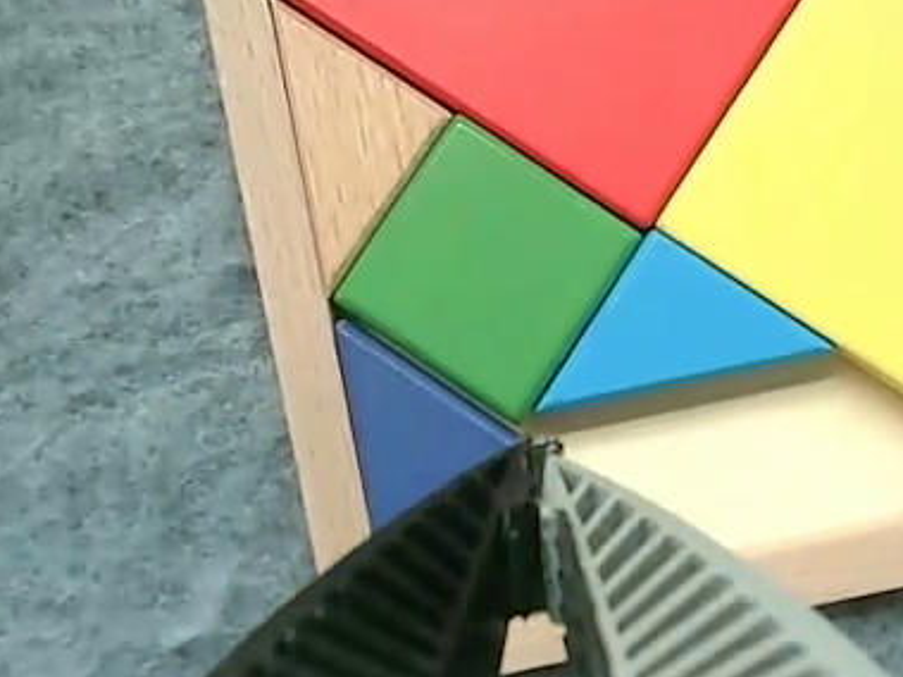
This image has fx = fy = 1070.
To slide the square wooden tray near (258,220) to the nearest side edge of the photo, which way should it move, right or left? left
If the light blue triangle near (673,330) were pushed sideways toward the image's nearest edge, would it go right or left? right
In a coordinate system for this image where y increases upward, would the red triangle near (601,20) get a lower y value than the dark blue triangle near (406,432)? no
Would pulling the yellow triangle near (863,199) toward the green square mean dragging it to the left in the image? yes
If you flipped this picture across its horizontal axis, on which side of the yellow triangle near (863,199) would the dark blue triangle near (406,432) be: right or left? left
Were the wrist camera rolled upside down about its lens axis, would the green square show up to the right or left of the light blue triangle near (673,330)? right
